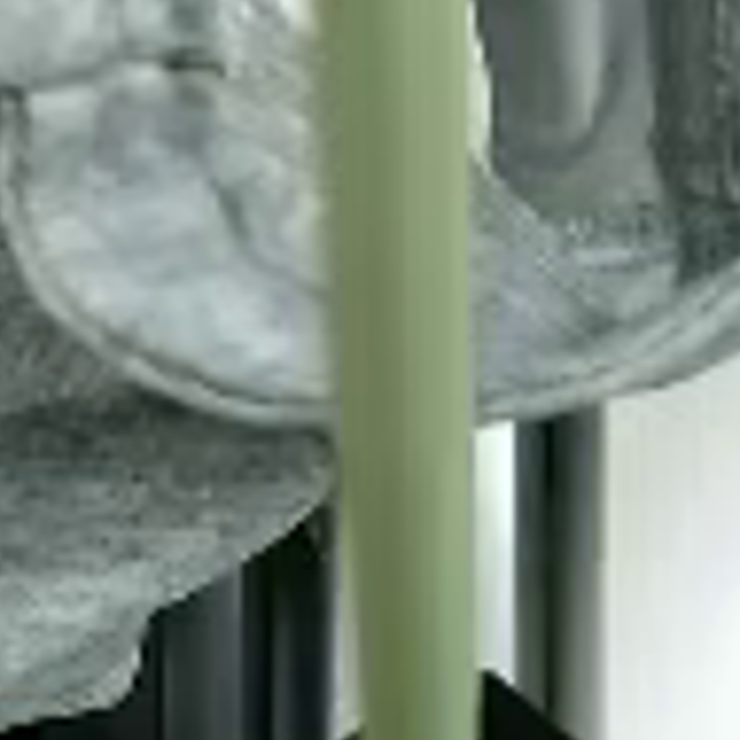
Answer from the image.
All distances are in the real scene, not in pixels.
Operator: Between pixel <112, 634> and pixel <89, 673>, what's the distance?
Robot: About 9 millimetres
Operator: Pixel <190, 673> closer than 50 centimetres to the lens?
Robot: Yes
